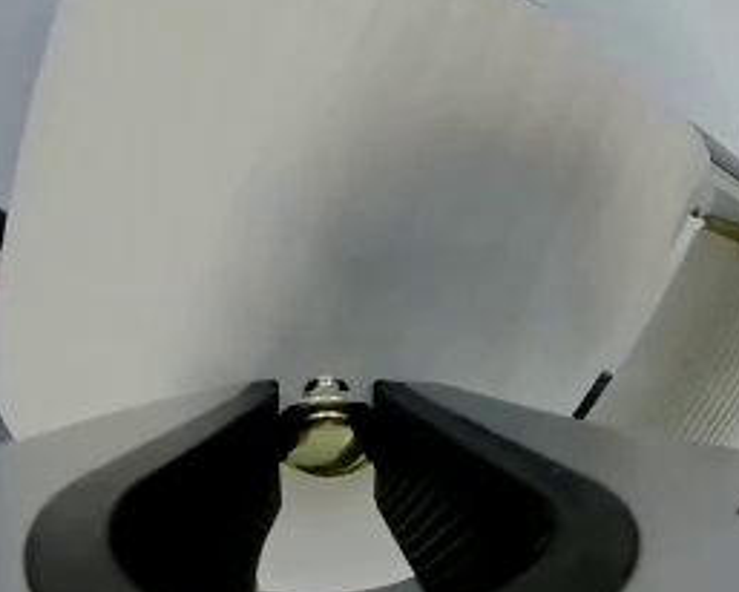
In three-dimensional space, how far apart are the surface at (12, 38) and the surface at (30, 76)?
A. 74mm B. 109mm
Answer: B. 109mm
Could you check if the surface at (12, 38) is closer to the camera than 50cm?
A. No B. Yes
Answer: A. No
